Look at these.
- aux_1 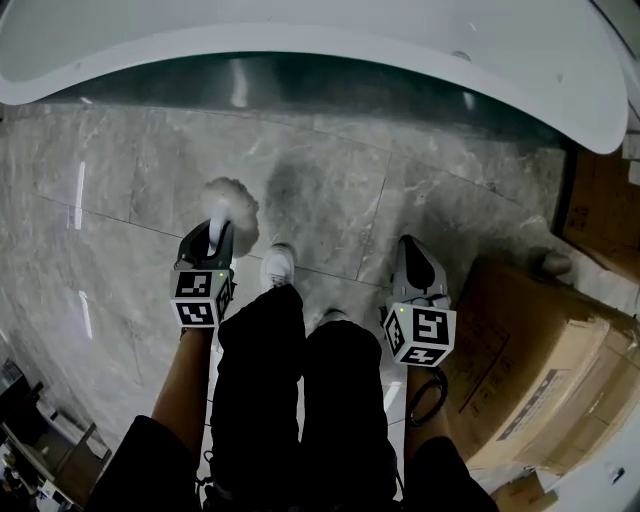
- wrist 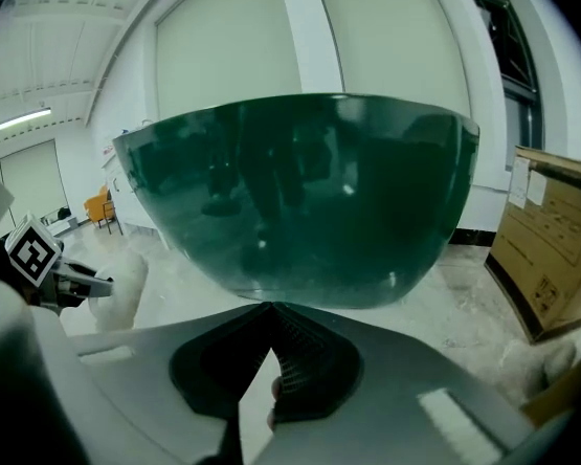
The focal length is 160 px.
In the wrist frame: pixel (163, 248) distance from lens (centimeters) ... 86.3
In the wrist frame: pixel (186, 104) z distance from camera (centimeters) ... 93.7
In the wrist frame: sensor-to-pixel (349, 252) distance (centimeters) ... 29.8
